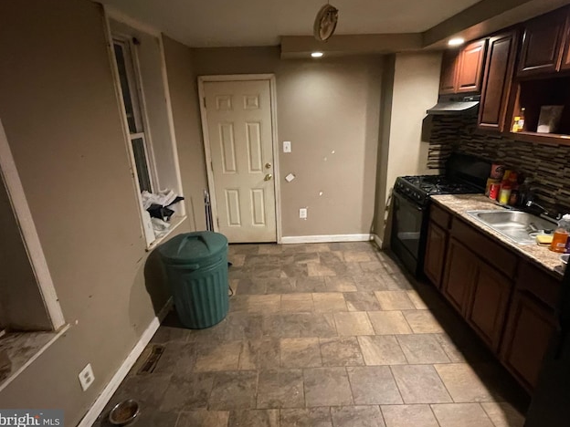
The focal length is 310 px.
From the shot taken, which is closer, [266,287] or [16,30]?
[16,30]

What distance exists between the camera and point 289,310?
8.90ft

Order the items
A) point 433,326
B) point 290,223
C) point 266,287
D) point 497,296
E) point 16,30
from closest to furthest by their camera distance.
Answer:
point 16,30
point 497,296
point 433,326
point 266,287
point 290,223

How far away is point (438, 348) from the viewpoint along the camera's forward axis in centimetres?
224

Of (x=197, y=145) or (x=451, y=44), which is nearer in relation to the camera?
(x=451, y=44)

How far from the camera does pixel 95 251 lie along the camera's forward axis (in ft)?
5.92

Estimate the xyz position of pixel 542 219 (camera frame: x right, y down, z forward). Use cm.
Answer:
(187, 4, 227)

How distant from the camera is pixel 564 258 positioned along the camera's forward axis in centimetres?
162

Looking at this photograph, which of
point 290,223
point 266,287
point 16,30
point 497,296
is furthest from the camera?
point 290,223

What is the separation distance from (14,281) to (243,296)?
179cm

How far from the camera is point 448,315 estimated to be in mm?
2602

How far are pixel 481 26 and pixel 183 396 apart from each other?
3.18 meters

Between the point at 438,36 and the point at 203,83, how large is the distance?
7.74 ft

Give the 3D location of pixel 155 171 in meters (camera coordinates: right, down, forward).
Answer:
(-1.20, -0.39, 2.89)

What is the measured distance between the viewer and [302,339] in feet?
7.74

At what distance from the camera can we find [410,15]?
7.80 feet

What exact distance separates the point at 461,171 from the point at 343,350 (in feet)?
7.17

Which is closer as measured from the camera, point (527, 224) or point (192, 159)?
point (527, 224)

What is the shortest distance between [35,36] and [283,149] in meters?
2.55

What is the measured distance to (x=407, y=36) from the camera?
2900 millimetres

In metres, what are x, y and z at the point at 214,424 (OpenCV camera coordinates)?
(-0.39, 1.18, 1.74)

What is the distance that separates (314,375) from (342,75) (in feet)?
9.79

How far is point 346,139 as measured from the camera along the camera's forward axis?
144 inches
